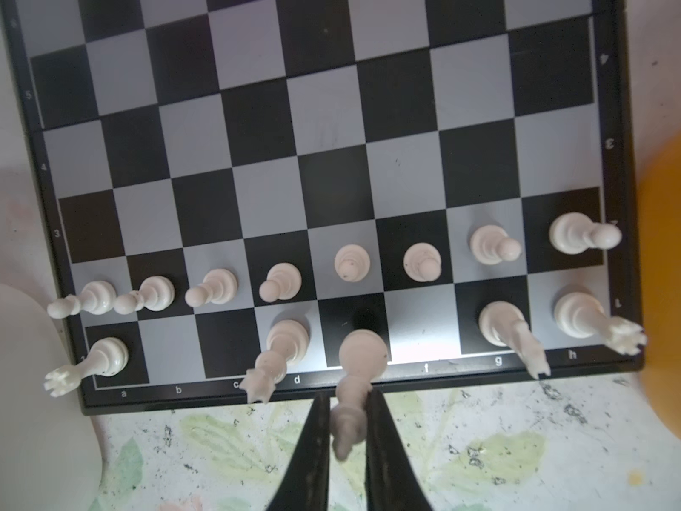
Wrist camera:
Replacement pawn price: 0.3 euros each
checking depth order, the spot at pixel column 116, row 325 or the spot at column 287, row 340 nearer the camera? Return JSON.
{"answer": "spot at column 287, row 340"}
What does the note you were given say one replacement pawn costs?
0.3 euros
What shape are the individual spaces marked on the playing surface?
Square
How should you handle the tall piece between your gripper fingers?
Grip it gently and lift it straight up so you don't knock over the neighbouring pieces.
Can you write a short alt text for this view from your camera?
A gripper reaches over a chessboard with white pieces lined up along its near side.
Which one is less deep in the scene, the spot at pixel column 95, row 162 or the spot at pixel column 608, row 269? Return JSON.
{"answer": "spot at pixel column 608, row 269"}
